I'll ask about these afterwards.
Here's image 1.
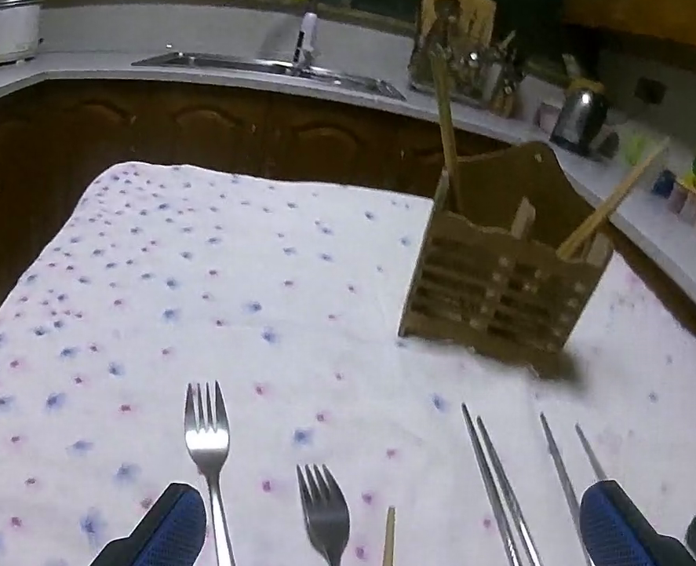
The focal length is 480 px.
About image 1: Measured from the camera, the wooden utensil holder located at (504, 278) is 37.3 cm away.
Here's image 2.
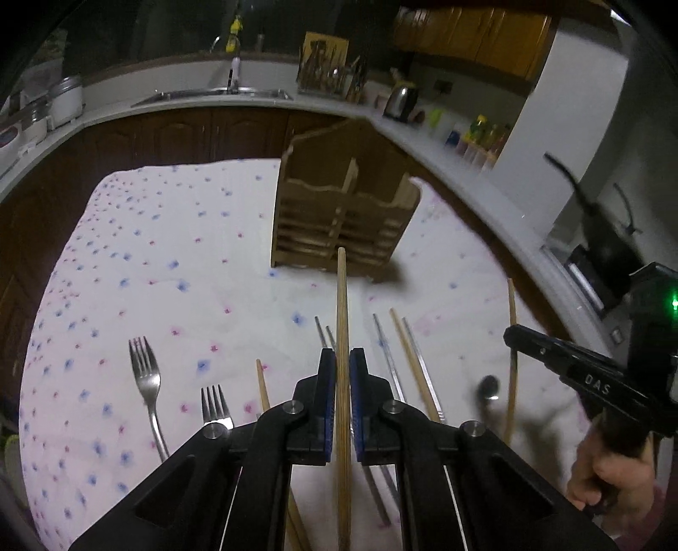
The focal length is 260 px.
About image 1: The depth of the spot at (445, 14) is 148.2 cm.
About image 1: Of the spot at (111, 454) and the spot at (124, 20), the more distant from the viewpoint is the spot at (124, 20).
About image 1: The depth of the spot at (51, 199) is 131.3 cm.
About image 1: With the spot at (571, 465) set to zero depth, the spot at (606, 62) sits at 144.0 cm.
